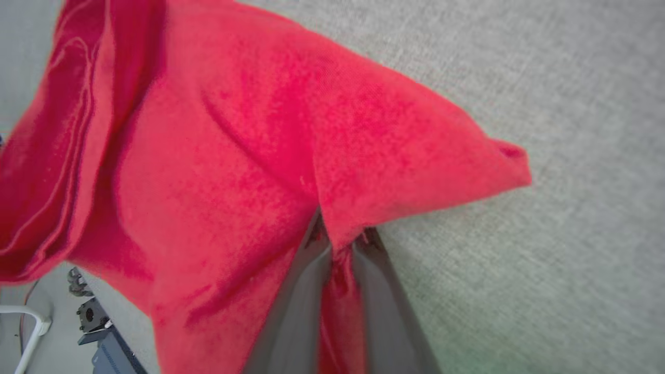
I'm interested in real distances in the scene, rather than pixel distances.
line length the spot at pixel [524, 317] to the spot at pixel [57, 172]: 27.0 cm
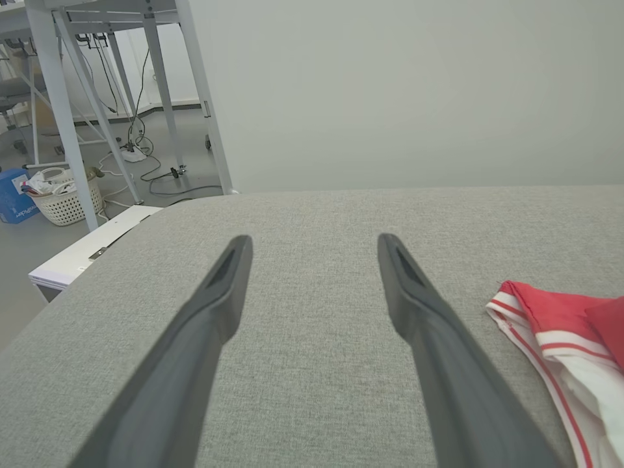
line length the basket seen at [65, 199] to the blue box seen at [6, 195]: 34.9 cm
